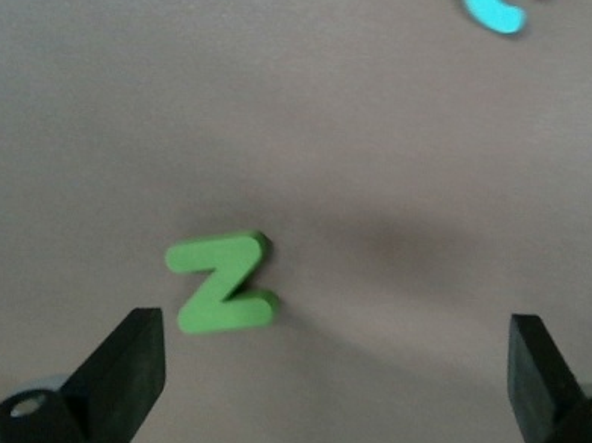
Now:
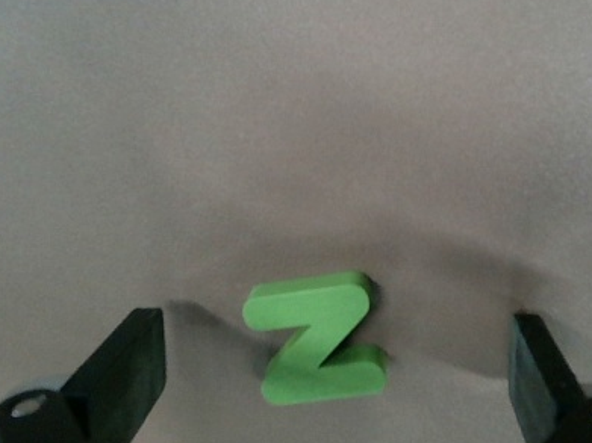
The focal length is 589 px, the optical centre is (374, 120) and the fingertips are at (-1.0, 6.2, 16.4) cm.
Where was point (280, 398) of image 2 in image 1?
[191, 327]
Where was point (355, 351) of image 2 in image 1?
[252, 292]
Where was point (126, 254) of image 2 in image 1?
[81, 214]
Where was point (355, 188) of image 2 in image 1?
[255, 166]
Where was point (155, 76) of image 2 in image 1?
[110, 77]
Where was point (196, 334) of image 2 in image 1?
[130, 277]
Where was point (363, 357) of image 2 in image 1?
[257, 296]
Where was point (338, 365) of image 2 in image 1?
[237, 301]
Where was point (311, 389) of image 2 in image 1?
[215, 320]
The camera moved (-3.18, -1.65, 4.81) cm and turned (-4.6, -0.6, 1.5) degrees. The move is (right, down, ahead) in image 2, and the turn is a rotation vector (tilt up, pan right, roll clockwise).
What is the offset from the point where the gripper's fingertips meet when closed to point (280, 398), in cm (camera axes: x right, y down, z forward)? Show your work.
Match in image 1: (191, 327)
Lens distortion: small
With the camera's turn undone = (191, 327) rotated by (4.6, 0.6, -1.5) degrees = (207, 279)
Shift in y = 279 - 398 = -119 px
Pixels from centre = 279 - 120 = 159 px
Depth = (focal length · move down - pixels from centre · move ahead) / shift = (589 · (-1.65) - 159 · 4.81) / (-119) = (-971.85 - 764.79) / (-119) = -1736.64 / (-119) = 14.6 cm
Right of the camera = (x - centre x) · depth / focal length = (280 - 374) · 14.6 / 589 = -2.3 cm
Down from the camera = (y - centre y) · depth / focal length = (398 - 120) · 14.6 / 589 = 6.9 cm
From the fingertips = (right, down, depth) - fingertips = (-2.3, 6.9, 14.6) - (-1.0, 6.2, 16.4) = (-1.3, 0.7, -1.8) cm
Between the fingers? yes
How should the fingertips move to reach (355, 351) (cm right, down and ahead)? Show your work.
Match in image 1: (252, 292)
Lens distortion: small
With the camera's turn undone = (252, 292) rotated by (4.6, 0.6, -1.5) degrees = (265, 244)
Shift in y = 244 - 351 = -107 px
Pixels from centre = 244 - 120 = 124 px
Depth = (focal length · move down - pixels from centre · move ahead) / shift = (589 · (-1.65) - 124 · 4.81) / (-107) = (-971.85 - 596.44) / (-107) = -1568.29 / (-107) = 14.7 cm
Right of the camera = (x - centre x) · depth / focal length = (355 - 374) · 14.7 / 589 = -0.5 cm
Down from the camera = (y - centre y) · depth / focal length = (351 - 120) · 14.7 / 589 = 5.8 cm
From the fingertips = (right, down, depth) - fingertips = (-0.5, 5.8, 14.7) - (-1.0, 6.2, 16.4) = (0.5, -0.4, -1.7) cm
Between the fingers? yes
